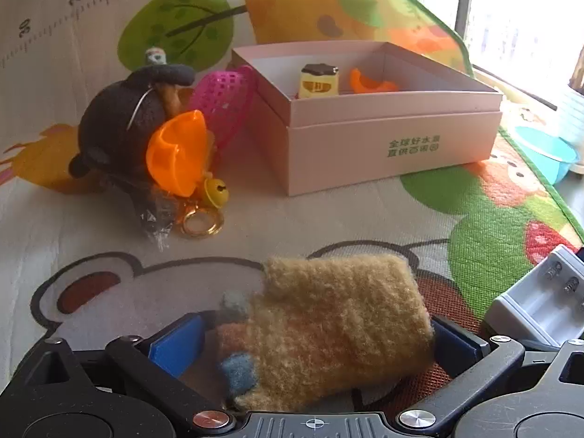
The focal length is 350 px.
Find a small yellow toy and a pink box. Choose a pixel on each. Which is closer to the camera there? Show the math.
Small yellow toy: pixel (318, 78), depth ≈ 33.3 cm
Pink box: pixel (441, 119), depth ≈ 23.8 cm
Depths: 23.8 < 33.3
Answer: pink box
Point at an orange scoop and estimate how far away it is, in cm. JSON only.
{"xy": [184, 165], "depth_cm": 20.0}
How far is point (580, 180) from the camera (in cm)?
139.7
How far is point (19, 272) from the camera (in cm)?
16.4
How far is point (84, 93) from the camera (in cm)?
36.7
